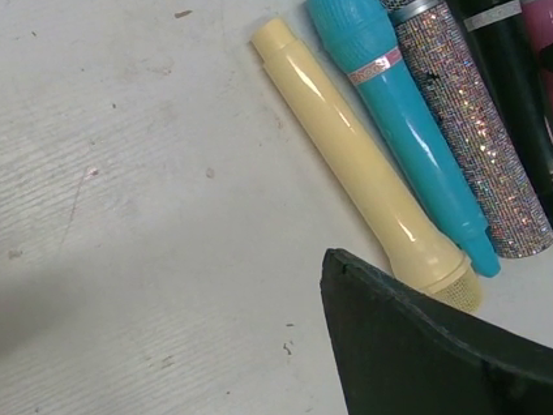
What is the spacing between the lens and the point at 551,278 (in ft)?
1.563

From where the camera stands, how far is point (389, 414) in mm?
108

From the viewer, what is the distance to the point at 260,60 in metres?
0.395

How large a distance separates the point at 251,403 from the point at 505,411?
0.334 m

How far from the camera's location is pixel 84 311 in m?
0.346

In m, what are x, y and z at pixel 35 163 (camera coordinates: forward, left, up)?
(0.337, 0.152, 0.028)

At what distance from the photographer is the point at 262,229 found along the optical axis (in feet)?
1.285

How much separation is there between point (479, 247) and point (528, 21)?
0.175m

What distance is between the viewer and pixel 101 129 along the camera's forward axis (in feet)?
1.158

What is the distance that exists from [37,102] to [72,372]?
0.173 m

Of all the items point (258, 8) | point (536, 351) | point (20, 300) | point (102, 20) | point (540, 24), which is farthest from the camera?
point (540, 24)

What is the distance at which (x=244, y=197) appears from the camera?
388 millimetres

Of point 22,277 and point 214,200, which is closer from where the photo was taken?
point 22,277

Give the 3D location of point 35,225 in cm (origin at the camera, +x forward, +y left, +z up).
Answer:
(33.6, 15.1, -1.1)

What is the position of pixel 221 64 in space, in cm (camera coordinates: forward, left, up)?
(38.5, 3.9, 9.8)

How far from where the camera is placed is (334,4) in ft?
1.238

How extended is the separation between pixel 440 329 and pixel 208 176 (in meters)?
0.296

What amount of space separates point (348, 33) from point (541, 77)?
0.519 feet

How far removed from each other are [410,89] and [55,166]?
24.1 cm

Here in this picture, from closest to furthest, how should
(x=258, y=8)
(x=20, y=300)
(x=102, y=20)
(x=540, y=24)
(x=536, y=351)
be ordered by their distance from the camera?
(x=536, y=351), (x=20, y=300), (x=102, y=20), (x=258, y=8), (x=540, y=24)

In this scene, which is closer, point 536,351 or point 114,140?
point 536,351

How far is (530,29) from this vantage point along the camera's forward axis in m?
0.456

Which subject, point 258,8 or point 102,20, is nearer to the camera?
point 102,20
